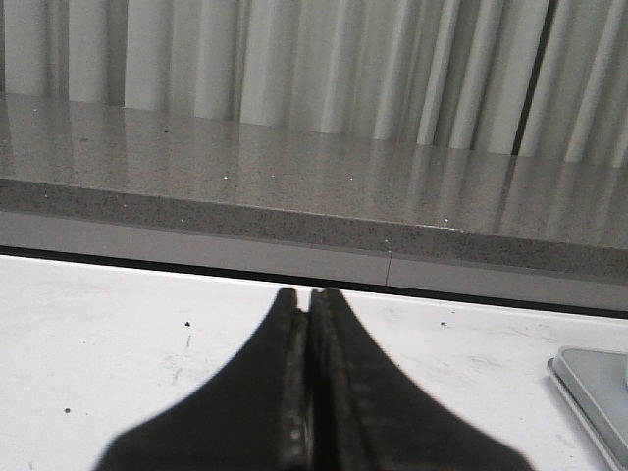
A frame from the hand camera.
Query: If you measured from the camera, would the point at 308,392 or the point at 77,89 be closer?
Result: The point at 308,392
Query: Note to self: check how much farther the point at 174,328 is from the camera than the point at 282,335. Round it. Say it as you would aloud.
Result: Thirty-eight centimetres
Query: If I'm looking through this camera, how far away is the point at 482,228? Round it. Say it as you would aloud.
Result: Fifty-nine centimetres
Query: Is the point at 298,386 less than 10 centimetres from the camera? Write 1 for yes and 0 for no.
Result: 1
